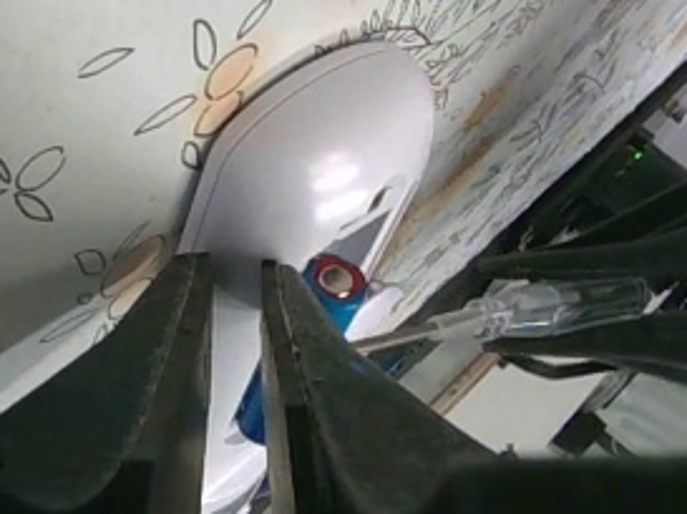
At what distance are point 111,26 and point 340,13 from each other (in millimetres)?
51

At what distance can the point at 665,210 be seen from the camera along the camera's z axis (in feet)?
0.94

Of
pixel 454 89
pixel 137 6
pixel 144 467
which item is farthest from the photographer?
pixel 454 89

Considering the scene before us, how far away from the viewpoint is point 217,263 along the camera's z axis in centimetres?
14.9

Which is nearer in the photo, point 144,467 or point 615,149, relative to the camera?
point 144,467

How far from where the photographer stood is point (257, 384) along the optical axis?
17.7 centimetres

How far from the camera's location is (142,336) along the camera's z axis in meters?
0.11

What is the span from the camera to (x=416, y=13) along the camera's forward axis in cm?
16.7

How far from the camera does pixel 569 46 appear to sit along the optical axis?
28.4 centimetres

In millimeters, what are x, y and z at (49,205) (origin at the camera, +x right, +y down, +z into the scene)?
(-35, -6, 116)

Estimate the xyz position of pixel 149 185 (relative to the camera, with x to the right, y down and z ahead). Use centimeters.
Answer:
(-2.7, -1.0, 13.4)

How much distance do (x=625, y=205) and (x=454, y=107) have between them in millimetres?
308

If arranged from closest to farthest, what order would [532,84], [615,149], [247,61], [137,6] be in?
[137,6], [247,61], [532,84], [615,149]

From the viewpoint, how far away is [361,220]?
157 millimetres

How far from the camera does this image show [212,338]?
0.525 ft

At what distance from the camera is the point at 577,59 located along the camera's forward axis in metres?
0.31

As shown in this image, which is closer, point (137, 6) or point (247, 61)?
point (137, 6)

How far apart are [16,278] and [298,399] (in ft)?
0.16

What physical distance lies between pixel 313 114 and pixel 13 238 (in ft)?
0.15

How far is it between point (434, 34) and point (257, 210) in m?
0.06

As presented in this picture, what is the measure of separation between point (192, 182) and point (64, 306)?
0.03m

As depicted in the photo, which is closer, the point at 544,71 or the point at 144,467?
the point at 144,467

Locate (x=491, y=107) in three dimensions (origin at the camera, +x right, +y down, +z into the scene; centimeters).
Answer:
(3.8, -3.9, 26.1)
